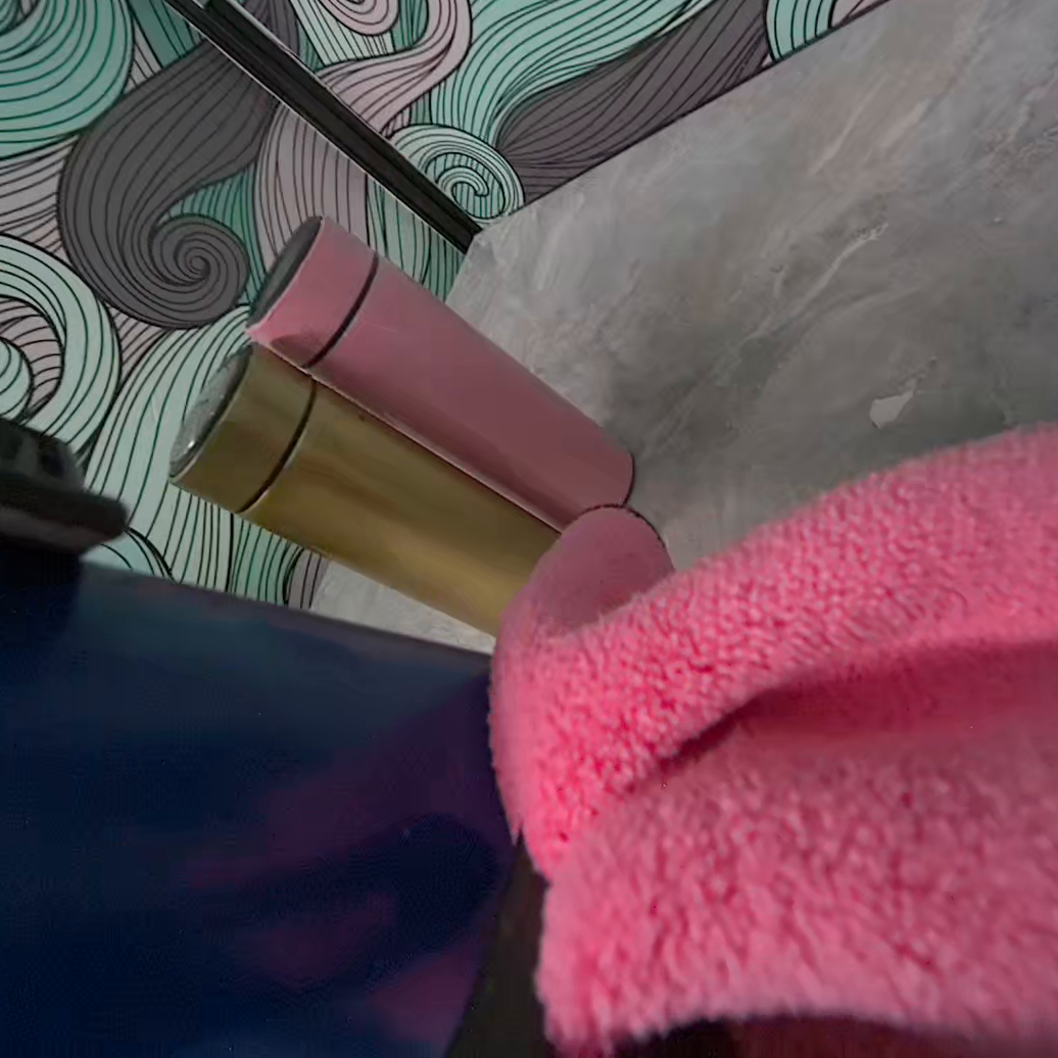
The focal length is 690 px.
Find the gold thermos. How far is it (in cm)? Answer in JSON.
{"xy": [369, 491], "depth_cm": 30.6}
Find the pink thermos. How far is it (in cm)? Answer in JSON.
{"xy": [452, 372], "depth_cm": 34.8}
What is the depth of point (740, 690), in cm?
7.2
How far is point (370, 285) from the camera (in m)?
0.318
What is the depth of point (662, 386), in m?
0.455
